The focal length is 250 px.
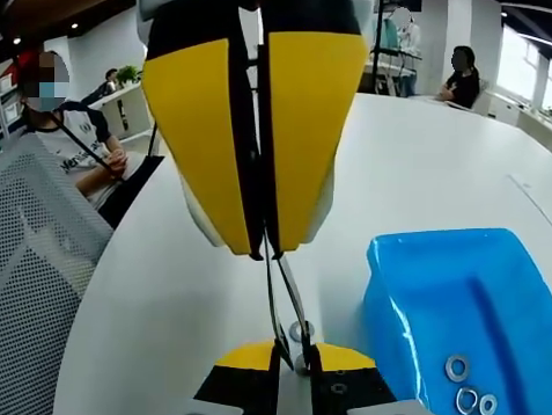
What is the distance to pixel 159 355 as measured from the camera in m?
0.12

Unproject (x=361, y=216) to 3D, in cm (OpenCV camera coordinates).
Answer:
(7.9, 0.7, 21.6)

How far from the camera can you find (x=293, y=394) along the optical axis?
10.4 cm

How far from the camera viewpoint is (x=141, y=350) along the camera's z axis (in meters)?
0.13

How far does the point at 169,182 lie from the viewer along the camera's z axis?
0.29 m

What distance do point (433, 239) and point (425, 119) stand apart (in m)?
0.49

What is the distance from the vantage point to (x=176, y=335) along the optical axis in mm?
136

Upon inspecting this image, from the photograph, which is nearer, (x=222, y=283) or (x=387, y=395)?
(x=387, y=395)

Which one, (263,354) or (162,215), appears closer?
(263,354)

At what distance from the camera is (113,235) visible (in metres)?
0.22

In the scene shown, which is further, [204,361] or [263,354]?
[204,361]

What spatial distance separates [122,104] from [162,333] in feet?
12.40

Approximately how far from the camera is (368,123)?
0.42 metres

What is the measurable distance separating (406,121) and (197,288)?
505mm

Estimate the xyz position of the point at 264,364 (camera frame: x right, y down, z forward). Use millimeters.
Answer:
(-6, 58, 78)

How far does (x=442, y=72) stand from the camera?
3115 mm

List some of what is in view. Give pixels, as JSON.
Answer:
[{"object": "tweezers", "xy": [293, 288]}]

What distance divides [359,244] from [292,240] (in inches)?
6.14
